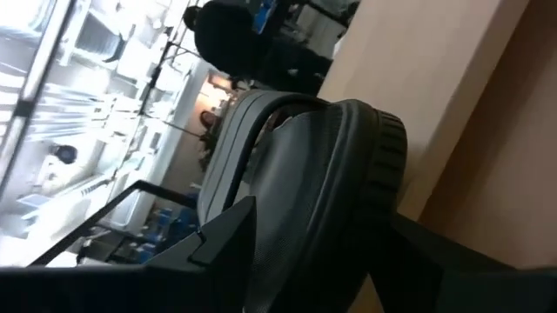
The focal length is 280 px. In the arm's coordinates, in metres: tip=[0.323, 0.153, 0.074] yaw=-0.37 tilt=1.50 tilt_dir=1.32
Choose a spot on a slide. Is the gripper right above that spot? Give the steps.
Slide: at (322, 182)
Going straight down, the gripper lands at: (307, 208)
Gap right in the picture ~ 0.020 m
Gap up in the picture ~ -0.016 m (measured parallel to the ground, though from here the point appears above the landing spot)
Picture right, in the arm's axes = (cos(yaw), sin(yaw)) = (cos(-0.37), sin(-0.37)) = (0.932, -0.362)
Picture up, in the arm's axes = (-sin(yaw), cos(yaw)) = (0.362, 0.932)
Move = gap right * picture right + gap up * picture up = 0.020 * (0.932, -0.362) + (-0.016) * (0.362, 0.932) = (0.013, -0.022) m
Goal = tip + move = (0.323, 0.153) + (0.013, -0.022) = (0.336, 0.131) m
Distance to move = sqrt(0.013**2 + (-0.022)**2) = 0.026 m
Lined up (within 0.02 m)? 0.026 >= 0.02, so no
